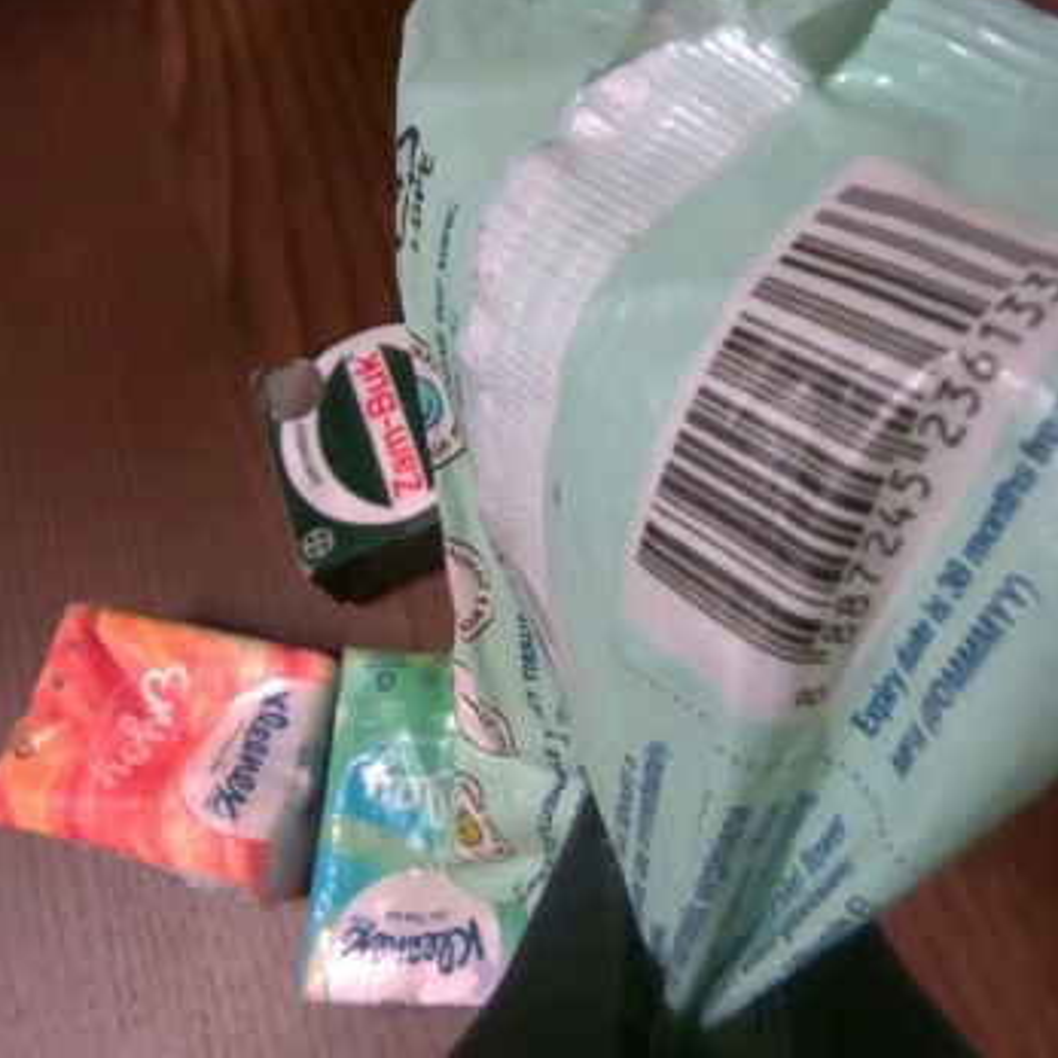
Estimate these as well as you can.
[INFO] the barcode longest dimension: 3.1 cm
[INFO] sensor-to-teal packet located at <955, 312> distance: 5.8 cm
